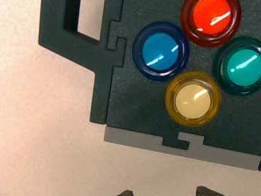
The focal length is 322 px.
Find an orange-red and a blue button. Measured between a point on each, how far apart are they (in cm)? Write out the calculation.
Orange-red: pixel (210, 13), depth ≈ 16.7 cm
Blue button: pixel (161, 50), depth ≈ 17.4 cm
Offset in the image plane ≈ 3.0 cm
Depth offset = 17.4 - 16.7 = 0.7 cm
Total distance = √(offset in the image plane² + depth offset²) = √(3.0² + 0.7²) = 3.1 cm
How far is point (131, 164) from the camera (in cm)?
29.7
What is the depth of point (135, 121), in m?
0.196
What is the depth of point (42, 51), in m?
0.274
